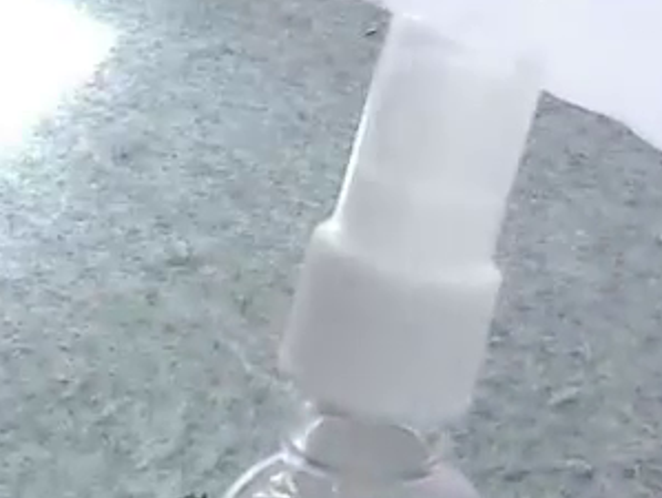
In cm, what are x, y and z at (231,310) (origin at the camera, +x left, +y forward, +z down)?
(3.7, 37.4, 2.3)

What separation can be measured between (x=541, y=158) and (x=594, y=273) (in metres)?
0.10

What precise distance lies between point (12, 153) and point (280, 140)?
11.6cm

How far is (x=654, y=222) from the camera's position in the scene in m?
0.49

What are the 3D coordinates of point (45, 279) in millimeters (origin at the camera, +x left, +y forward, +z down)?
(107, 385, 12)

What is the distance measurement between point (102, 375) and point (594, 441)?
0.594 ft

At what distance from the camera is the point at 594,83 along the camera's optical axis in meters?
0.58

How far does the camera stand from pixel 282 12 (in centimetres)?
56.8

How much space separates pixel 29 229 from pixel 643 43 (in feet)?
1.12

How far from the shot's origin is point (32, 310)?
0.37 meters

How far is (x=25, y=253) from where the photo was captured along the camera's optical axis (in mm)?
396

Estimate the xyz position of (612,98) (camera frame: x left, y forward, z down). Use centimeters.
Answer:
(-16.2, 57.6, -8.7)

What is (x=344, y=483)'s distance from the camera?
112 mm

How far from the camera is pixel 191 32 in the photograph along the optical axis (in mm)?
544

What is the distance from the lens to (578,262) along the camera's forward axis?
45.9cm

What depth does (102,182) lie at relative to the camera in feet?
1.43

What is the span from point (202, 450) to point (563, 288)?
0.20 meters

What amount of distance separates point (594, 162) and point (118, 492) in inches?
12.86
